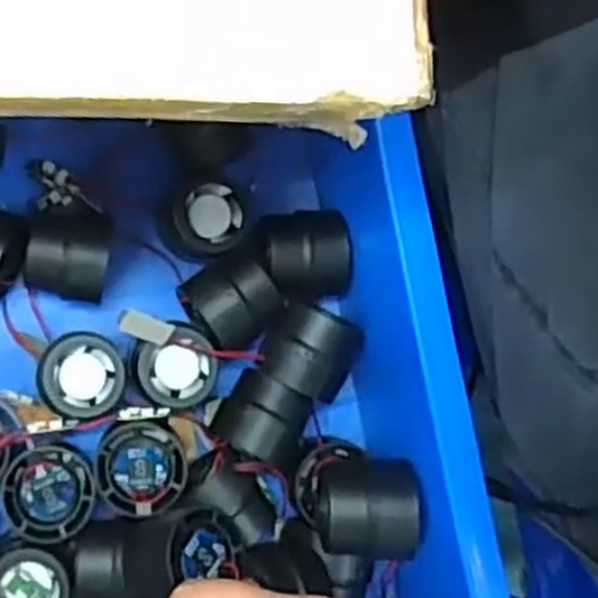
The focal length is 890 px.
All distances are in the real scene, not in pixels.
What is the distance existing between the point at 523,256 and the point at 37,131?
0.296 metres

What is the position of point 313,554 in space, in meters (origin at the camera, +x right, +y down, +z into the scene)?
(0.006, 0.148, 0.543)

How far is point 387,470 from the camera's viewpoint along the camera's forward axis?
523 millimetres

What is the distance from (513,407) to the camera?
546 mm

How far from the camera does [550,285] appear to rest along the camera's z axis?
1.541 ft

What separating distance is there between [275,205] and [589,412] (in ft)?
0.742

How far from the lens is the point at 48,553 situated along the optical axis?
50.6cm

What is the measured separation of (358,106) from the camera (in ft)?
0.972

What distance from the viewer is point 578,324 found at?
0.467 meters

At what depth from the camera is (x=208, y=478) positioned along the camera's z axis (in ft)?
1.726

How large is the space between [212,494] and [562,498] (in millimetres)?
191

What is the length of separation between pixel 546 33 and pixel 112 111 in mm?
257

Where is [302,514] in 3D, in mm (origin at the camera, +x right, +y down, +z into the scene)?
(0, 127, 549)

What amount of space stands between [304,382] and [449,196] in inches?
5.36

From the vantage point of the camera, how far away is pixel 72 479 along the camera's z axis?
50.8 cm

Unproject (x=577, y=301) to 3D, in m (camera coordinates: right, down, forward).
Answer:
(0.132, -0.001, 0.461)

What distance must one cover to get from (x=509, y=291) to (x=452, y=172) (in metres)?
0.073

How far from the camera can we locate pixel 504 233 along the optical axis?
47.5 cm
